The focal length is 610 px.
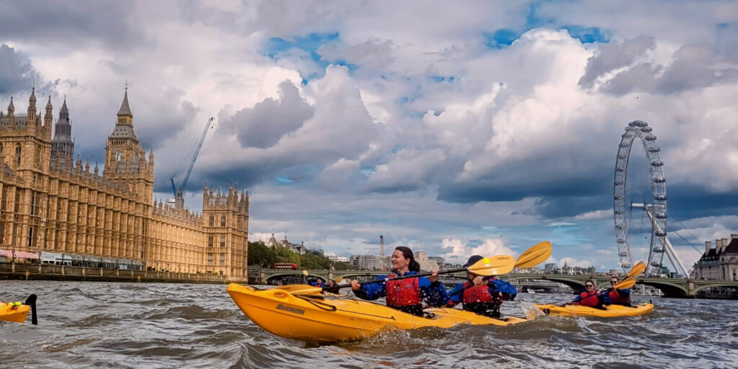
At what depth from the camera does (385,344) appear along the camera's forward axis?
10719 millimetres

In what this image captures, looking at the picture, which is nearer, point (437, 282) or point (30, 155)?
point (437, 282)

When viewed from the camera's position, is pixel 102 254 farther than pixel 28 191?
Yes

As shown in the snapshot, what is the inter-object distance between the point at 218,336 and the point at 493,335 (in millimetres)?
5440

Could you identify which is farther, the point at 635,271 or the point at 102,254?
the point at 102,254

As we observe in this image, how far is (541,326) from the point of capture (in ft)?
49.0

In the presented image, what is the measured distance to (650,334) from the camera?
16.2 meters

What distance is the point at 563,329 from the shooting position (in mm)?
15391

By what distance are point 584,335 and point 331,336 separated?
6.96m

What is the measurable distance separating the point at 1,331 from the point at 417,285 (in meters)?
7.49

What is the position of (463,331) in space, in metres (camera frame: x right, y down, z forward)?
(1.85, 2.88, 11.99)

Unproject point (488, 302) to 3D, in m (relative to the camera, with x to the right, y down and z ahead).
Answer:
(2.60, 2.57, 13.35)

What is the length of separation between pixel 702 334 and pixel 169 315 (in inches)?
580

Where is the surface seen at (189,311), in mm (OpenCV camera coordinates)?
(-5388, 3827, 18438)

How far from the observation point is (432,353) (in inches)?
400

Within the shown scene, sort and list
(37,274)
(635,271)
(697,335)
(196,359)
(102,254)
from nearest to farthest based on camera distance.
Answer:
(196,359) → (697,335) → (635,271) → (37,274) → (102,254)

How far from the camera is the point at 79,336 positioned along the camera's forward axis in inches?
437

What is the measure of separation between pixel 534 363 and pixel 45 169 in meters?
61.8

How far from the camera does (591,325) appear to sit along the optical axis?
1745 centimetres

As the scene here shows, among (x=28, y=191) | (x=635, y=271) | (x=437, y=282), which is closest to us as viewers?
(x=437, y=282)

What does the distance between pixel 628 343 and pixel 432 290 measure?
4735mm

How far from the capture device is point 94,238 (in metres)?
70.9

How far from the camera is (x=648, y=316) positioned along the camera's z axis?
2473 cm
